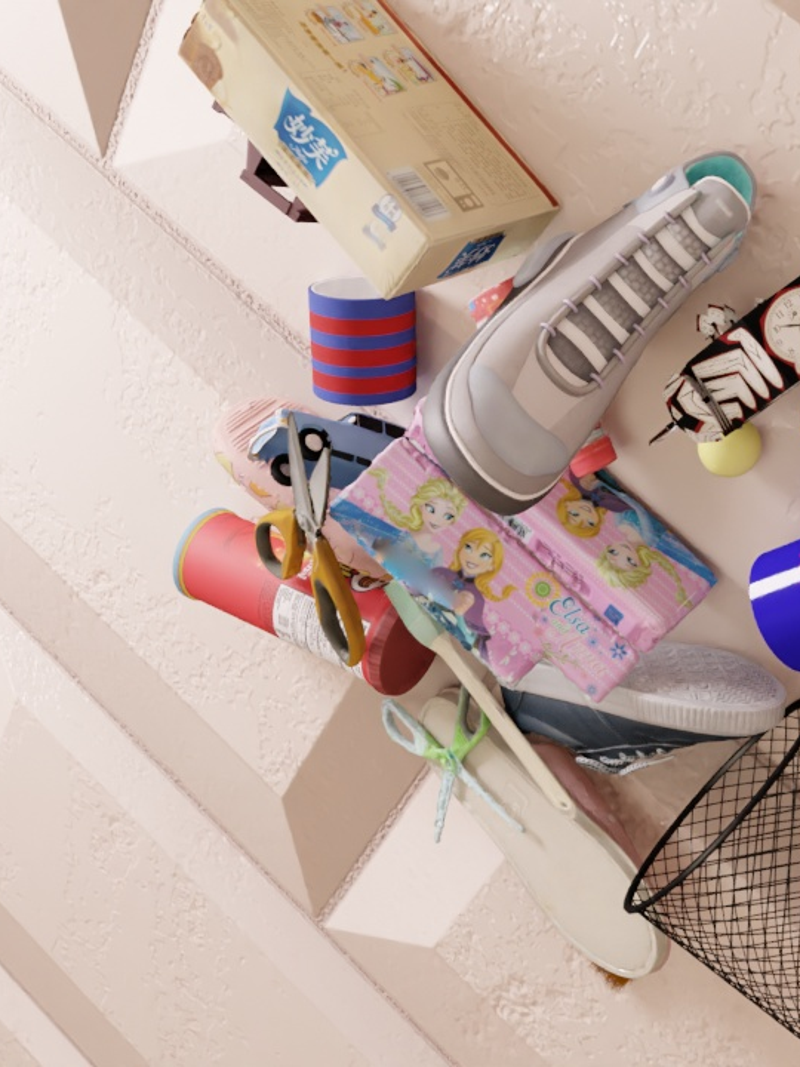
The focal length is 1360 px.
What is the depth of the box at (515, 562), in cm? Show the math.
Edge pixels: (397, 439), (638, 665)
Physical span across the line of sight: about 22.0 cm
Apparent span = sqrt((638 - 397)^2 + (665 - 439)^2) = 330 px
Distance = focal length * physical span / apparent span = 1360 * 22.0 / 330 = 90.7 cm
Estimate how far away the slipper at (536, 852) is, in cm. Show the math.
Edge pixels: (432, 698), (655, 970)
Physical span across the line of sight: about 27.0 cm
Apparent span = sqrt((655 - 432)^2 + (970 - 698)^2) = 352 px
Distance = focal length * physical span / apparent span = 1360 * 27.0 / 352 = 104.3 cm
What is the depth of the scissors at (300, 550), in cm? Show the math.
Edge pixels: (288, 410), (332, 648)
Physical span across the line of sight: about 16.8 cm
Apparent span = sqrt((332 - 288)^2 + (648 - 410)^2) = 242 px
Distance = focal length * physical span / apparent span = 1360 * 16.8 / 242 = 94.4 cm
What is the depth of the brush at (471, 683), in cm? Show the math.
Edge pixels: (389, 583), (576, 811)
Physical span across the line of sight: about 21.3 cm
Apparent span = sqrt((576 - 389)^2 + (811 - 583)^2) = 295 px
Distance = focal length * physical span / apparent span = 1360 * 21.3 / 295 = 98.2 cm
